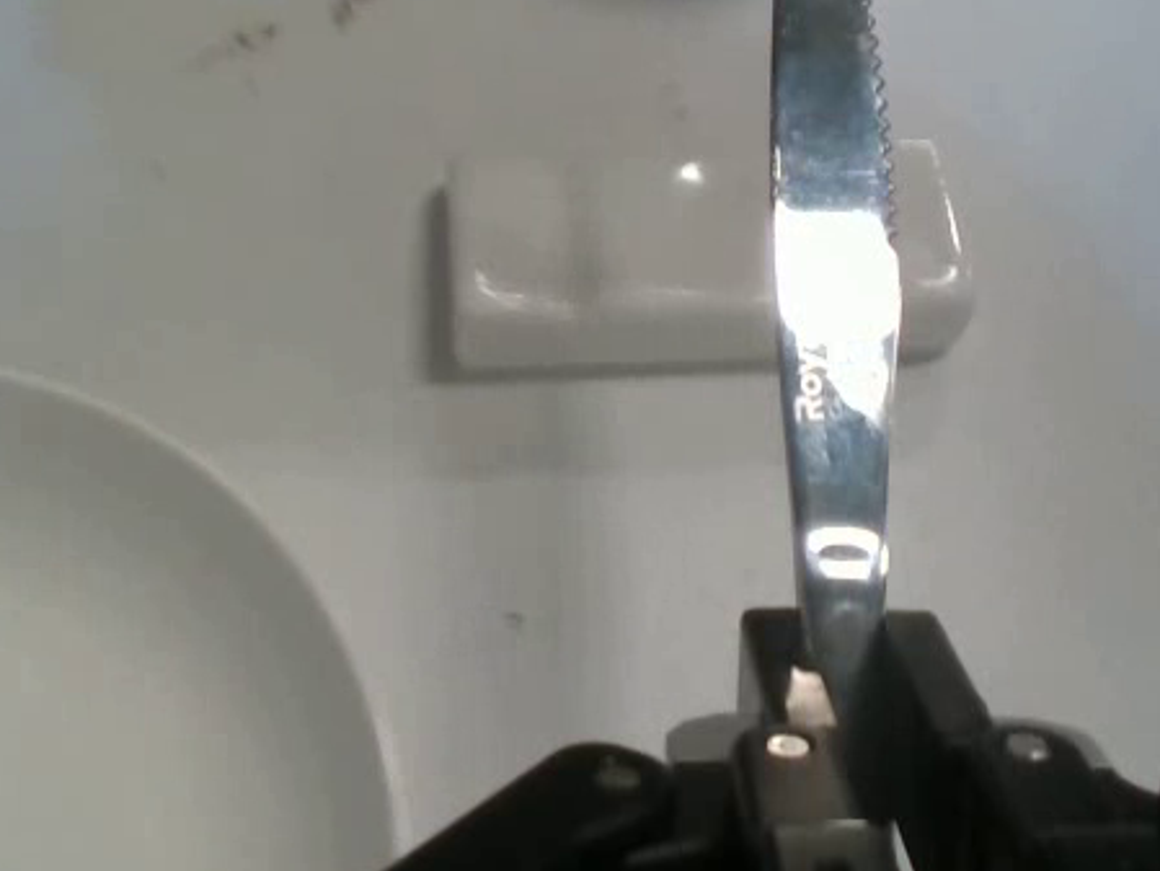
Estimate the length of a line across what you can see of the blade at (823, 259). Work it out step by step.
Real size ≈ 1.4 cm
Opposite edges: (773, 260), (897, 258)
Size in pixels = √((897 − 773)² + (260 − 258)²) = 124 px
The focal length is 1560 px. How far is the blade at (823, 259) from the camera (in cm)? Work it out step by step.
Depth = focal length × real size / size in pixels = 1560 × 1.4 / 124 = 17.6 cm
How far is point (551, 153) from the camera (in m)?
0.328
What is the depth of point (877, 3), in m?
0.349
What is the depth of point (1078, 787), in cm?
13.1
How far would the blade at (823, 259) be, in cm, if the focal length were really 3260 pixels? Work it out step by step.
Depth = focal length × real size / size in pixels = 3260 × 1.4 / 124 = 36.8 cm
